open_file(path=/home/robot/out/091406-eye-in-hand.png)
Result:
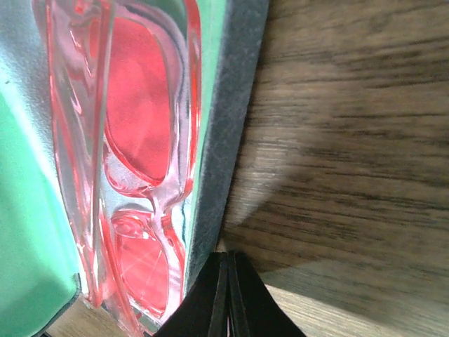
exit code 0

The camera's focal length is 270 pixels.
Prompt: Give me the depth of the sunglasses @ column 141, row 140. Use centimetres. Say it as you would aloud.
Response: nine centimetres

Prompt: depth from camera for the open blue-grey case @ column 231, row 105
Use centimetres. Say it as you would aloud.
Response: seven centimetres

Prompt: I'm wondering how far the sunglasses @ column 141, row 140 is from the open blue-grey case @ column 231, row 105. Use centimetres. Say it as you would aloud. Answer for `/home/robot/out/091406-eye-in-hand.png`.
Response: four centimetres

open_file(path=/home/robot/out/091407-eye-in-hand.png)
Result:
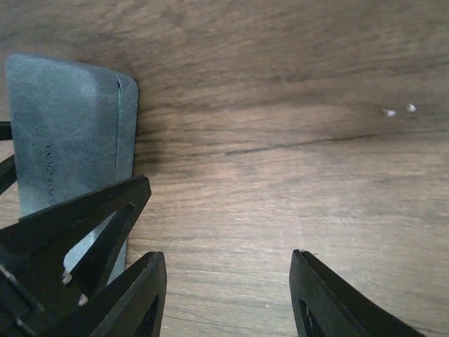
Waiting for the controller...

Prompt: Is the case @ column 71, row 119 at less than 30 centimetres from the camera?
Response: yes

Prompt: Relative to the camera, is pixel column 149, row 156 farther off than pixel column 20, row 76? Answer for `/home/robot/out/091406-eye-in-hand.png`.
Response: no

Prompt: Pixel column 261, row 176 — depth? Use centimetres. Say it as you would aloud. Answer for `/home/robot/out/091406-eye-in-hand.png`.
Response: seven centimetres

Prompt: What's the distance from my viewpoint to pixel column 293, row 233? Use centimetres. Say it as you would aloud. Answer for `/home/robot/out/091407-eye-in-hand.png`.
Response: fifteen centimetres

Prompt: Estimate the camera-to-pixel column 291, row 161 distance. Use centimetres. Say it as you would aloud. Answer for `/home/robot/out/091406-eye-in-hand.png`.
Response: seven centimetres

